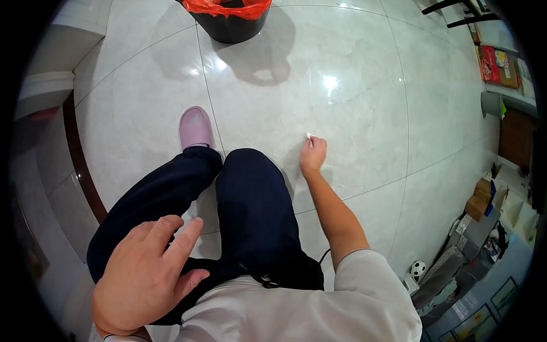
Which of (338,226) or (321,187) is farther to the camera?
(321,187)

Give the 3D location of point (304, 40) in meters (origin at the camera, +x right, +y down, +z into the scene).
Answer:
(0.092, -0.434, 0.473)

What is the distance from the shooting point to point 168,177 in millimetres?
361

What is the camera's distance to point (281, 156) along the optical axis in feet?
1.976

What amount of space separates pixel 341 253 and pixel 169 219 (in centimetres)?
33.9

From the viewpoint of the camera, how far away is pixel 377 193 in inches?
28.28

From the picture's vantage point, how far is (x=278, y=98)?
0.534 m

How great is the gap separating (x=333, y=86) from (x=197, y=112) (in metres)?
0.460

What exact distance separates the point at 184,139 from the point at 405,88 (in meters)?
0.904

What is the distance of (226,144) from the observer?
564 mm

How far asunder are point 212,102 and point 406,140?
82.3 cm

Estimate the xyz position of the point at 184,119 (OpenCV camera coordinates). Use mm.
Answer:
(-299, -157, 494)

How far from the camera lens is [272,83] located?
1.684 ft

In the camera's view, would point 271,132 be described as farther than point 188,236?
Yes

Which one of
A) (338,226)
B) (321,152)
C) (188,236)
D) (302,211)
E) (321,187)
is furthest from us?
(302,211)

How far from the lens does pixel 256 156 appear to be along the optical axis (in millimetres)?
424

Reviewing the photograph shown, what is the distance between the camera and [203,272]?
16.6 cm

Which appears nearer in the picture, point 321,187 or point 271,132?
point 321,187

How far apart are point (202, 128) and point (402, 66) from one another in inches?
33.24

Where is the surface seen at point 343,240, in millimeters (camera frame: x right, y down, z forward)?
(146, 158, 345)

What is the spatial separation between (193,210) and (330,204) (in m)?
0.519

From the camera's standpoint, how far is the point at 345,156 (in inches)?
25.09

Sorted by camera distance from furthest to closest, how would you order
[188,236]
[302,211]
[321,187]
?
[302,211], [321,187], [188,236]
